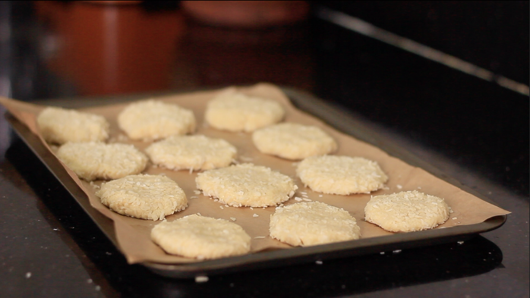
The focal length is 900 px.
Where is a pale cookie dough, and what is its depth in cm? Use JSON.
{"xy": [246, 185], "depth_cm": 66.4}
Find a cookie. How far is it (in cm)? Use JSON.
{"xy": [201, 238], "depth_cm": 55.8}
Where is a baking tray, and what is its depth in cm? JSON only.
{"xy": [276, 255], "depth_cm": 54.6}
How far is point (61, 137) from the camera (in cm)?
74.7
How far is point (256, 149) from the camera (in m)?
0.780
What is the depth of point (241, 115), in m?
0.814
